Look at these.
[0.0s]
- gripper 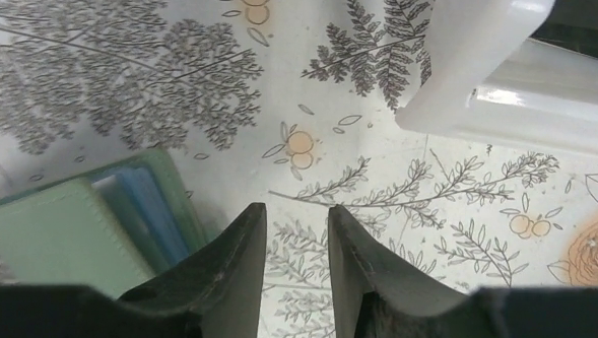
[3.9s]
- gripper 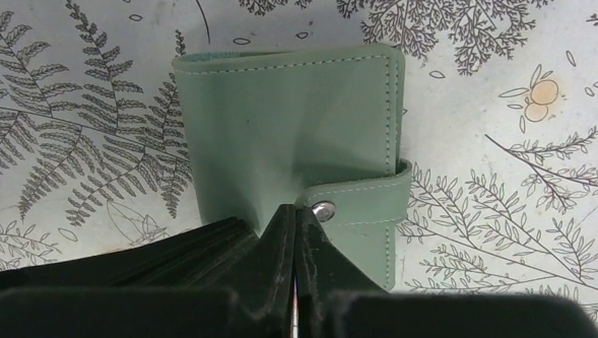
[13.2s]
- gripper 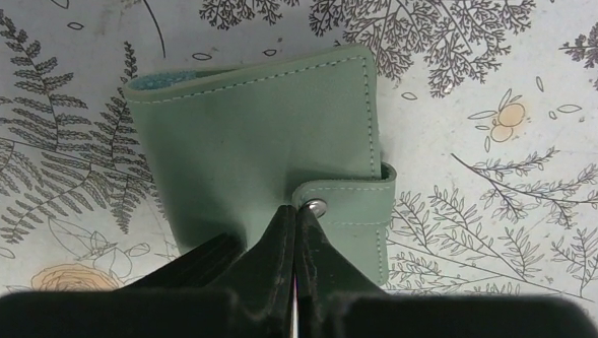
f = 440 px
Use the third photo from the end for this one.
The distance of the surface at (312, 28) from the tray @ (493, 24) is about 82 mm.
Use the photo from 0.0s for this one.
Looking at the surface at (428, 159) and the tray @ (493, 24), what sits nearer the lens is the tray @ (493, 24).
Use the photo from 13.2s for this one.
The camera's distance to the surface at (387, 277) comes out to 191 mm.
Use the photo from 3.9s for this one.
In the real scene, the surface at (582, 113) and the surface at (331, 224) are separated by 103 mm, point to point.
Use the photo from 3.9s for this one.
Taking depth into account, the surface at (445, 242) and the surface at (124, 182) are 138 mm apart.
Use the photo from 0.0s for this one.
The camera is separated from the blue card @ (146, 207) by 173 mm.
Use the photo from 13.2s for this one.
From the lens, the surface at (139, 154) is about 155 mm away.
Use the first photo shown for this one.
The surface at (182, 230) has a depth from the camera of 181 mm.
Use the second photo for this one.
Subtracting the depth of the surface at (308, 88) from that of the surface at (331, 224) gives 24 mm.
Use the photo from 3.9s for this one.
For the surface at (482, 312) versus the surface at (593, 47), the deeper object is the surface at (593, 47).
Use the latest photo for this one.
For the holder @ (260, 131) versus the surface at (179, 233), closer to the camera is the holder @ (260, 131).
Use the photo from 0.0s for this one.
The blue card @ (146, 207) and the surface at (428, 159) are 116 mm apart.
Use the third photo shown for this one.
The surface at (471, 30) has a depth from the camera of 140 mm.
